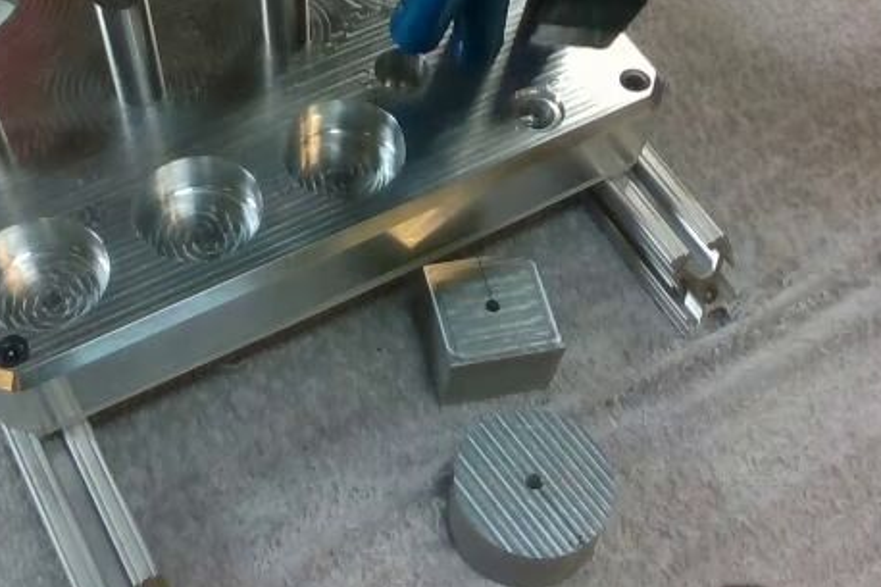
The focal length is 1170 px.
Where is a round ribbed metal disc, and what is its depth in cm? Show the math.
Location: (531, 495)
Edges: (495, 580), (561, 416)
Apparent size = √((561 − 495)² + (580 − 416)²) = 177 px
Physical size ≈ 5.5 cm
Distance from the camera = focal length × physical size / apparent size = 1170 × 5.5 / 177 = 36.4 cm
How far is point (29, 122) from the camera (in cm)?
38.4
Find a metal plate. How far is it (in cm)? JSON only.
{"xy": [135, 268], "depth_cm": 35.9}
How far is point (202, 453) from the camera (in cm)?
38.9
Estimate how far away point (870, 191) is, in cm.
45.1
